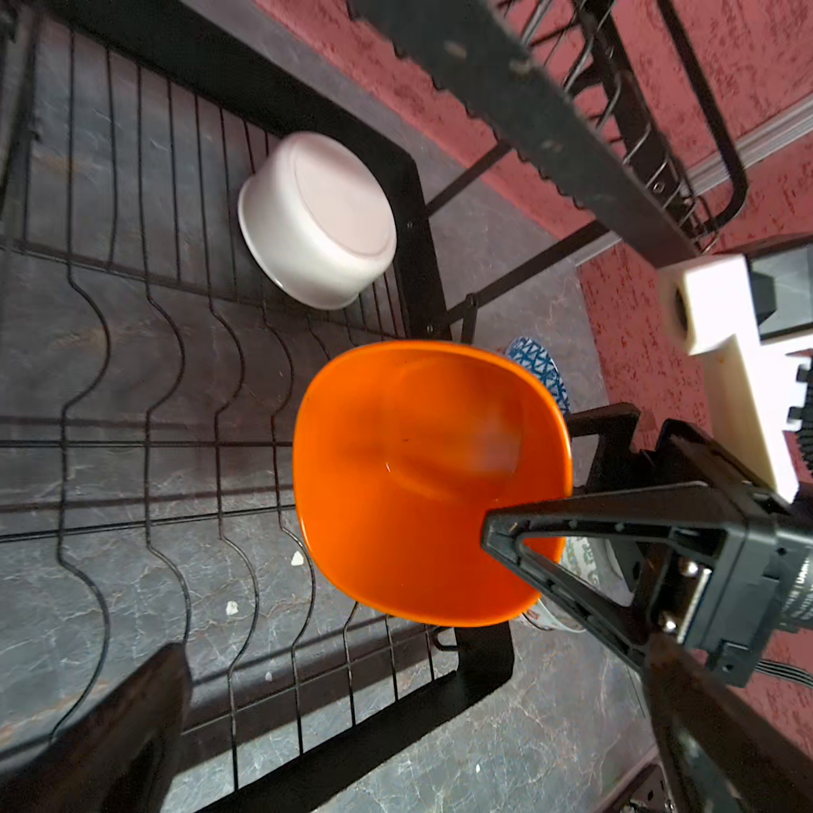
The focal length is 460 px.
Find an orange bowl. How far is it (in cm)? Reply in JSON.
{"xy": [429, 427], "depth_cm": 21.6}
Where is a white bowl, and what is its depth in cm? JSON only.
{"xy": [316, 218], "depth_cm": 29.2}
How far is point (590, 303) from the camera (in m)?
0.879
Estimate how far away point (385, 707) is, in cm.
29.1
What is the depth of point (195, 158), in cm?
33.1
